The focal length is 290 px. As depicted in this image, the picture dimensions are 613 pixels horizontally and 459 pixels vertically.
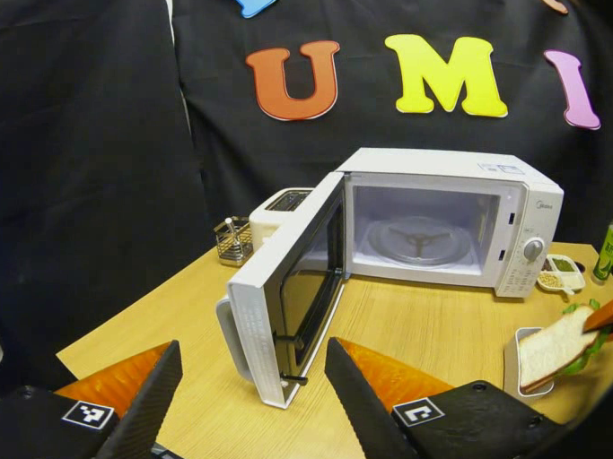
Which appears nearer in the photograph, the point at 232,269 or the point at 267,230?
the point at 267,230

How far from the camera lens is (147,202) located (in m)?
0.809

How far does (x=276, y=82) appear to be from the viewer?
0.761 m

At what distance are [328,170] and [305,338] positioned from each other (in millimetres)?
636

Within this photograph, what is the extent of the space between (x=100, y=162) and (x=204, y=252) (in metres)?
0.521

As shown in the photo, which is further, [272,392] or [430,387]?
[272,392]

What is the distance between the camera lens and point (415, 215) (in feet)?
2.103

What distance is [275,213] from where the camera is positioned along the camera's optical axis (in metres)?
0.524

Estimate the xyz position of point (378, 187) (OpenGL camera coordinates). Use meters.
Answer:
(0.119, 0.076, -0.456)

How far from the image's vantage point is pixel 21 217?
0.506 meters

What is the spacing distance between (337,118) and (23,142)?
3.032 feet

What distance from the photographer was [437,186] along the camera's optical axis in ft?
1.370

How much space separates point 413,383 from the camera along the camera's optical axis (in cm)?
9.9

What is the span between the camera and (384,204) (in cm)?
64.9

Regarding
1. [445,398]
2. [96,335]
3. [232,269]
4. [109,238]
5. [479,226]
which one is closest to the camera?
[445,398]

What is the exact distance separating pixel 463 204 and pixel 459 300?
25.7cm

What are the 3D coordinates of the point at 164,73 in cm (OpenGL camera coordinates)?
(-44.6, 59.3, -73.1)

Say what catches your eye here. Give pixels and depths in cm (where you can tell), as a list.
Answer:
- white toaster [275, 212]: 53.3 cm
- wire rack [232, 241]
- white microwave oven [450, 220]: 61.6 cm
